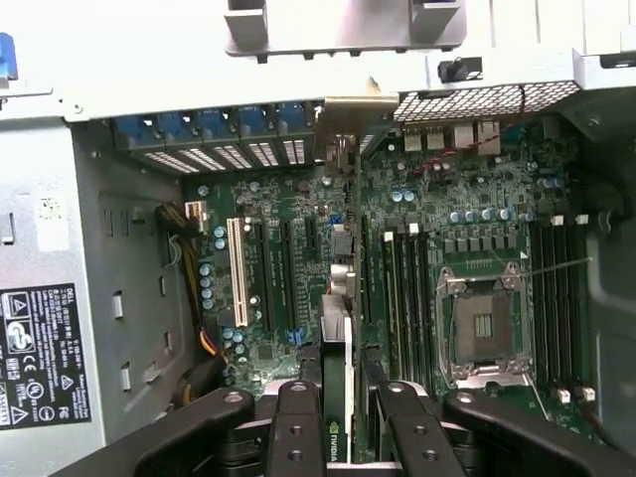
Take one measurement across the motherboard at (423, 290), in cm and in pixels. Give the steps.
Actual size ≈ 31.8 cm
Endpoints: (204, 314), (584, 273)
Size in pixels = √((584 - 204)² + (314 - 273)²) = 382 px
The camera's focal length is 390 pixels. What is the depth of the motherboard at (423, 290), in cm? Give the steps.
Distance from the camera = focal length · actual size / size in pixels = 390 · 31.8 / 382 = 32.5 cm
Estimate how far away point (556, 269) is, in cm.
32.2
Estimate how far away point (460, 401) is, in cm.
9.9
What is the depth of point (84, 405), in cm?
17.7
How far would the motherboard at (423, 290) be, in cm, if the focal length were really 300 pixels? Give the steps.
Distance from the camera = focal length · actual size / size in pixels = 300 · 31.8 / 382 = 25.0 cm
